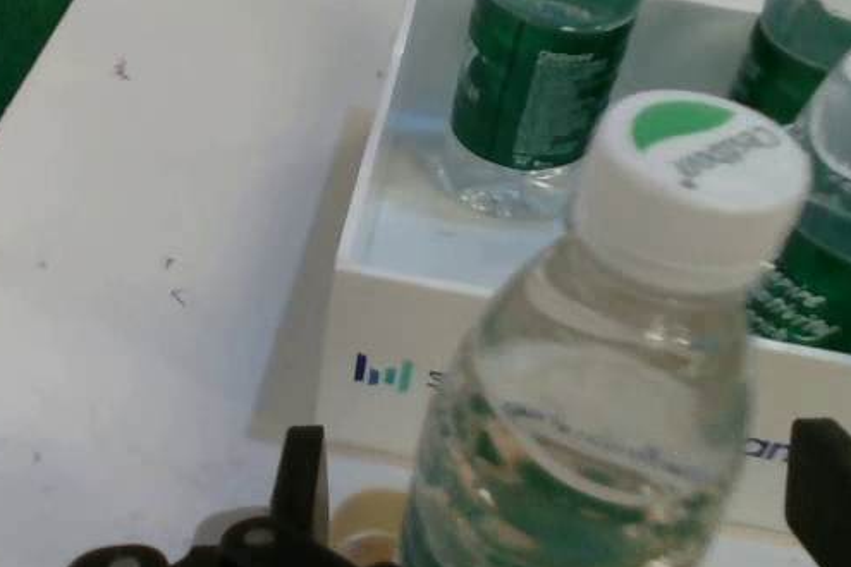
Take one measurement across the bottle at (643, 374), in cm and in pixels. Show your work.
True span: about 4.9 cm
Opposite edges: (485, 310), (746, 417)
Span in the image = sqrt((746 - 485)^2 + (417 - 310)^2) = 282 px
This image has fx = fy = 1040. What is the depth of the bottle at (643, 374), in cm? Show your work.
Distance = focal length * true span / span in the image = 1040 * 4.9 / 282 = 18.1 cm
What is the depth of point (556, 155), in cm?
40.7
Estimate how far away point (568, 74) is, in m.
0.379
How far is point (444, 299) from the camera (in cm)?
29.5
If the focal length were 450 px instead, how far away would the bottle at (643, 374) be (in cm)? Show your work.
Distance = focal length * true span / span in the image = 450 * 4.9 / 282 = 7.8 cm
